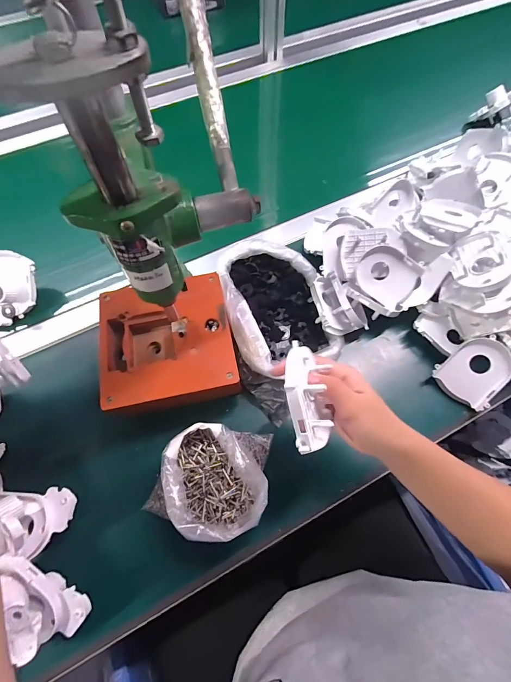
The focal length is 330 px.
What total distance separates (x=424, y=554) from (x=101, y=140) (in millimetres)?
650

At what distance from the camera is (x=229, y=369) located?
372 mm

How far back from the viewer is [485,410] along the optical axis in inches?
15.87

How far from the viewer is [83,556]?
1.151 feet

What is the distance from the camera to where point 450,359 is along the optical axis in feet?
1.363

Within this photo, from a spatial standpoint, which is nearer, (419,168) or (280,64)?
(419,168)

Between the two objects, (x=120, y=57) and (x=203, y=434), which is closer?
(x=120, y=57)

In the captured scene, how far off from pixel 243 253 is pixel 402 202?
0.261 m

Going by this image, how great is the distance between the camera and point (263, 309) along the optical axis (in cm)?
46.7

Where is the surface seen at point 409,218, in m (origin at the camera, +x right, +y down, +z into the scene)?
(0.206, -0.165, 0.448)

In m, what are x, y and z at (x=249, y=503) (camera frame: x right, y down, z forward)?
(-0.006, 0.166, 0.340)

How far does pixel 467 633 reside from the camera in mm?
230

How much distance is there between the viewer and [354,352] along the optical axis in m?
0.465

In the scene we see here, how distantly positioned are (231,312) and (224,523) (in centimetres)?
23.6

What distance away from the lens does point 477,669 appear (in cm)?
21.2

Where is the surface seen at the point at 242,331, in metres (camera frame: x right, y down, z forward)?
(-0.016, -0.012, 0.407)

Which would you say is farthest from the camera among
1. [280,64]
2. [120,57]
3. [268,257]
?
[280,64]

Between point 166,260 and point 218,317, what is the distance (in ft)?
0.484

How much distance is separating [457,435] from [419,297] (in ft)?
1.515

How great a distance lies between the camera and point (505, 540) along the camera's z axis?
310 millimetres

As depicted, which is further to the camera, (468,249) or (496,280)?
(468,249)

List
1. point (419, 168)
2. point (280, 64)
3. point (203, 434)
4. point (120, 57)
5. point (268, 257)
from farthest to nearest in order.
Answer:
point (280, 64)
point (419, 168)
point (268, 257)
point (203, 434)
point (120, 57)

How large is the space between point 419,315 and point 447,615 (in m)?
0.324
